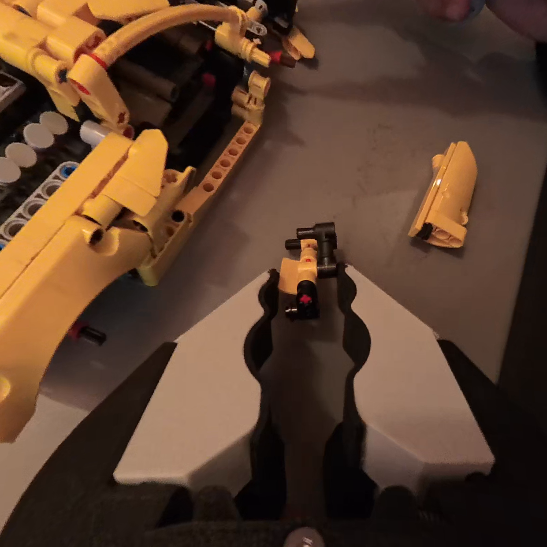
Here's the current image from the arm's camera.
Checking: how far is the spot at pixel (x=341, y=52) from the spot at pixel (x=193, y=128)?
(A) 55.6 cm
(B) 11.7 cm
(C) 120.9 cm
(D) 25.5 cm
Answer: (B) 11.7 cm
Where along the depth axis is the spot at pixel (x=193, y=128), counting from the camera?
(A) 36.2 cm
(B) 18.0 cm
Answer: (B) 18.0 cm
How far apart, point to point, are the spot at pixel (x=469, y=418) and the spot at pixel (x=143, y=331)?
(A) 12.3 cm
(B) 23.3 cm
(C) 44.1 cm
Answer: (A) 12.3 cm
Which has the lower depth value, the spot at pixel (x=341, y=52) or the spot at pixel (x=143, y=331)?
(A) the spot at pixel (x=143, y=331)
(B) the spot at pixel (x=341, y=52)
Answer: (A) the spot at pixel (x=143, y=331)
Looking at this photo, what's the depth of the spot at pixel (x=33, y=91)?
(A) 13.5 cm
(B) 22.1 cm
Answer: (A) 13.5 cm
